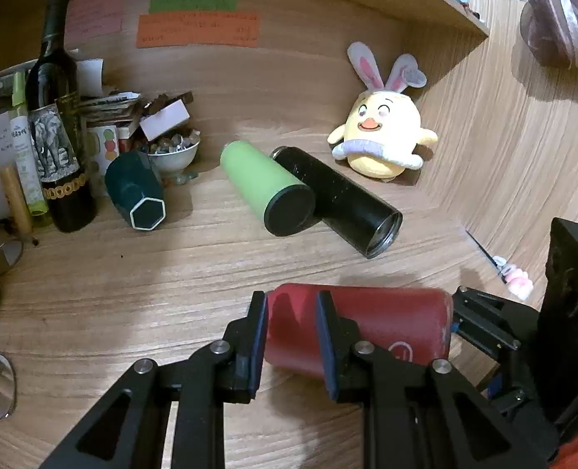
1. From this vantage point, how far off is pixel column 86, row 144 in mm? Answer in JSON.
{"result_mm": 241}
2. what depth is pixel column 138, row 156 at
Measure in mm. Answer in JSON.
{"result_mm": 266}
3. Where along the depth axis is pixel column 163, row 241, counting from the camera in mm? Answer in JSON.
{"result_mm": 257}
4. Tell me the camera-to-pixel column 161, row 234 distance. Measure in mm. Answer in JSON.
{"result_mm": 266}
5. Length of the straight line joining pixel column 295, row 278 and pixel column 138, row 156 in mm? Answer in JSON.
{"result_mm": 238}
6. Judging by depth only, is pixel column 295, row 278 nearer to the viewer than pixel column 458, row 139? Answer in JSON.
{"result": true}
